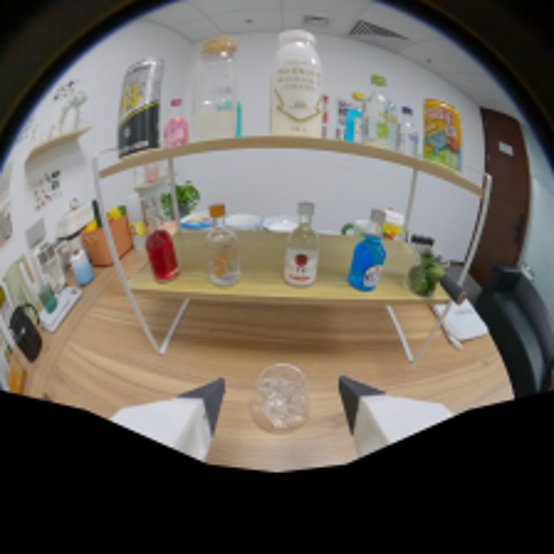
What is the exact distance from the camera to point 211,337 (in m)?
0.39

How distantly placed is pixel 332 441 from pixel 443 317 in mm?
247

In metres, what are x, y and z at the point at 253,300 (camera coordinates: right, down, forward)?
(-0.028, 0.026, 0.253)

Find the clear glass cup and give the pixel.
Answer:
(280, 396)

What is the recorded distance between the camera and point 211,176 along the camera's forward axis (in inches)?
72.95

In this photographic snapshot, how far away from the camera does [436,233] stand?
2028mm

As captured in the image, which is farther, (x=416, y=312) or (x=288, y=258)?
(x=416, y=312)

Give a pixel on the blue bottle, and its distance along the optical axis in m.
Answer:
[367,258], 0.233 m

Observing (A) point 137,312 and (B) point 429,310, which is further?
(B) point 429,310

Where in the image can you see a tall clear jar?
(218,90)

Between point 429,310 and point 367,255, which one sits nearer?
point 367,255

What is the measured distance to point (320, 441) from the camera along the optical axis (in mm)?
232

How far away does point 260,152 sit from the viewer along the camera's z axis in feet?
5.64

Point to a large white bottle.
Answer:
[295, 85]

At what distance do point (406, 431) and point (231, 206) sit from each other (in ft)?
7.14

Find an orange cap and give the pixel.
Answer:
(218, 211)

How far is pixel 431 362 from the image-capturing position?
325 millimetres

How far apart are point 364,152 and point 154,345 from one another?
1.336 ft

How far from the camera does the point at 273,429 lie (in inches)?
9.38

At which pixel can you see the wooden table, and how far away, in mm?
[149,352], 346 mm

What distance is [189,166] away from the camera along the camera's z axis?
179.0 cm

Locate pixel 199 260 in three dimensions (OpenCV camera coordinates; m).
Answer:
(-0.120, -0.027, 0.316)

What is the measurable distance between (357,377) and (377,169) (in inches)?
80.08
